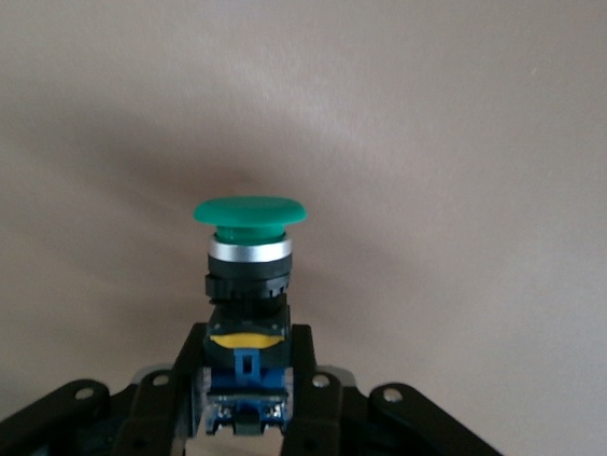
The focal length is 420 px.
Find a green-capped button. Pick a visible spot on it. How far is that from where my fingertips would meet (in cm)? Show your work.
Where the fingertips would meet: pixel (253, 350), depth ≈ 16.4 cm
Green-capped button: pixel (246, 219), depth ≈ 12.8 cm
Ahead = object depth - fingertip depth = 12.8 - 16.4 = -3.6 cm
Right of the fingertips ≈ 0.0 cm
Down from the fingertips ≈ -5.4 cm
Distance = √(ahead² + right² + down²) = √((-3.6)² + 0.0² + (-5.4)²) = 6.5 cm
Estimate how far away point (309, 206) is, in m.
0.21
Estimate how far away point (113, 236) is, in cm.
20.7
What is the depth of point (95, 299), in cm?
21.2
